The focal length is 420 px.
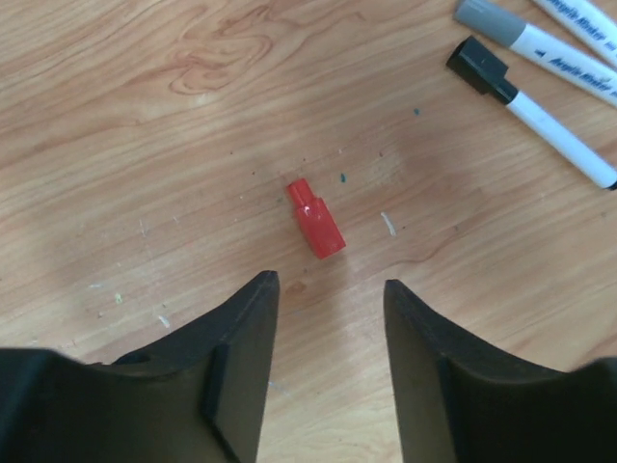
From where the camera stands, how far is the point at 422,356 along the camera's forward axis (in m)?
0.085

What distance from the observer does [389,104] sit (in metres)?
0.185

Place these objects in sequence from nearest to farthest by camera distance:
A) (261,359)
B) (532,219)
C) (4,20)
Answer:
(261,359), (4,20), (532,219)

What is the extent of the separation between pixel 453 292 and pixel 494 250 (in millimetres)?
28

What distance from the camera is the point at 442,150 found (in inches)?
7.44

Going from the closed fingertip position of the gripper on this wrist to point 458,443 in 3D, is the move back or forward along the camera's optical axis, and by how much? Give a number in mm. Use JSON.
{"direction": "back", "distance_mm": 88}

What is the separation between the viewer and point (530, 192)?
0.195 metres

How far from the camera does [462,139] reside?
0.623 feet

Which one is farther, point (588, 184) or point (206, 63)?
point (588, 184)

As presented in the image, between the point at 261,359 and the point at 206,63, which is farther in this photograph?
the point at 206,63

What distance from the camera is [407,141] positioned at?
18.7 centimetres

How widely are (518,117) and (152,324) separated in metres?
0.187

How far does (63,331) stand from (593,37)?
26.9cm

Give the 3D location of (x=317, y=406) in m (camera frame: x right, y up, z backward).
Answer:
(0.004, -0.079, -0.187)

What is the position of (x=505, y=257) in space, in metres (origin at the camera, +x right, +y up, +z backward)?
(0.095, -0.012, -0.195)

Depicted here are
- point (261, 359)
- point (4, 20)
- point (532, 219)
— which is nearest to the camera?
point (261, 359)

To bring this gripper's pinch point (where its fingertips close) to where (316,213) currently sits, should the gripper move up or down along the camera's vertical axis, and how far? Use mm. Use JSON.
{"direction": "up", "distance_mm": 27}

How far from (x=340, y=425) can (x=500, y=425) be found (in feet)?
0.502

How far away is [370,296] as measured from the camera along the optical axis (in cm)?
18.8

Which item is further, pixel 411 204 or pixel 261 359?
pixel 411 204

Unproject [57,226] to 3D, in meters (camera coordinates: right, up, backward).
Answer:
(-0.100, 0.002, -0.171)

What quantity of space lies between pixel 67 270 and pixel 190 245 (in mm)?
49

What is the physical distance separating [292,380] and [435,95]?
144 mm

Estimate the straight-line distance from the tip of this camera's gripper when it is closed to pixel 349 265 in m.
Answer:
0.039

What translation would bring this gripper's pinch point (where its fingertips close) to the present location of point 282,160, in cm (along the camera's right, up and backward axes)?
(-1.8, 5.0, -3.2)

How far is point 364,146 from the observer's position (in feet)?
0.605

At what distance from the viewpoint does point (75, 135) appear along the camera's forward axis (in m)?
0.170
